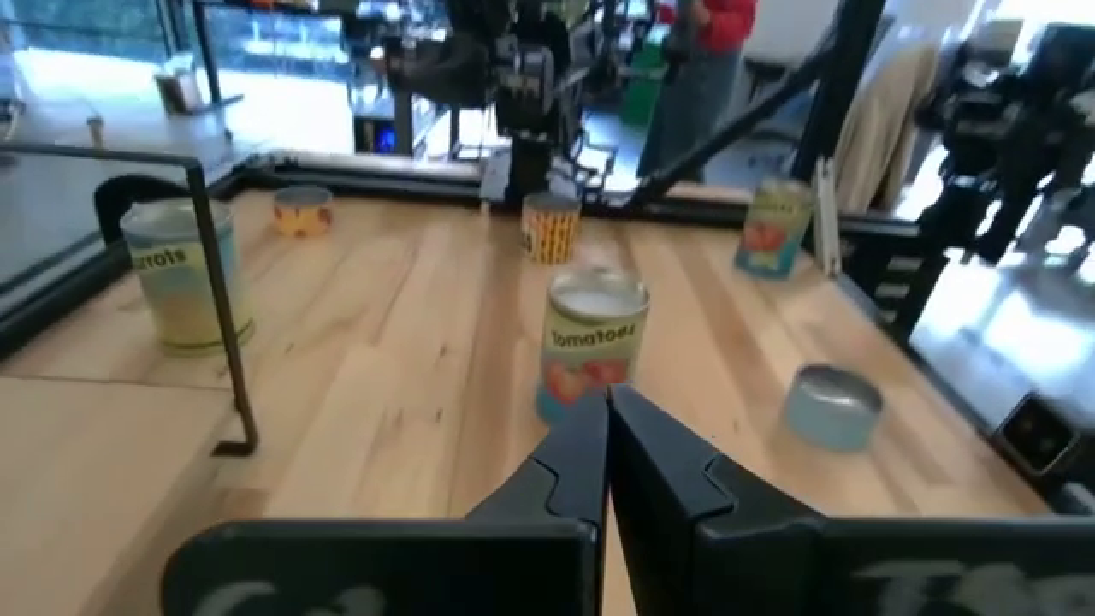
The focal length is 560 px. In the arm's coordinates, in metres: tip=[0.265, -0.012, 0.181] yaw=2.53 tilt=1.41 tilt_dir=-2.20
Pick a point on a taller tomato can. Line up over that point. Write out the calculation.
Taller tomato can: at (599, 298)
Where the gripper would land: below the picture
Offset right in the picture ≈ 0.030 m
Offset up in the picture ≈ 0.231 m
Picture right, in the arm's axes = (cos(yaw), sin(yaw)) = (cos(2.53), sin(2.53)) = (-0.819, 0.574)
Picture up, in the arm's axes = (-sin(yaw), cos(yaw)) = (-0.574, -0.819)
Move = offset right * picture right + offset up * picture up = 0.030 * (-0.819, 0.574) + 0.231 * (-0.574, -0.819) = (-0.157, -0.172) m
Target = tip + move = (0.265, -0.012) + (-0.157, -0.172) = (0.108, -0.184) m
Distance to move = sqrt((-0.157)^2 + (-0.172)^2) = 0.233 m
Lined up before moving (within 0.02 m)? 0.233 >= 0.02, so no
